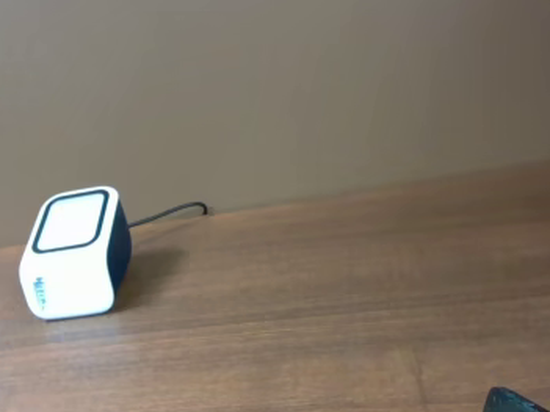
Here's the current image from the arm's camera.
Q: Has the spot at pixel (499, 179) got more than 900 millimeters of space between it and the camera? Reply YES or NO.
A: NO
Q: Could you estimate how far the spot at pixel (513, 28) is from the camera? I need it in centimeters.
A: 54.7 centimeters
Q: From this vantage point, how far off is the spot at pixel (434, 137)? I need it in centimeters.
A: 59.7 centimeters
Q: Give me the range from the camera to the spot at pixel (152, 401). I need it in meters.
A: 0.355 meters
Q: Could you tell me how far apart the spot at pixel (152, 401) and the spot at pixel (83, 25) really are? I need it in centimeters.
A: 40.7 centimeters
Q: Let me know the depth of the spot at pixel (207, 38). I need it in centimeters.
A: 55.1 centimeters
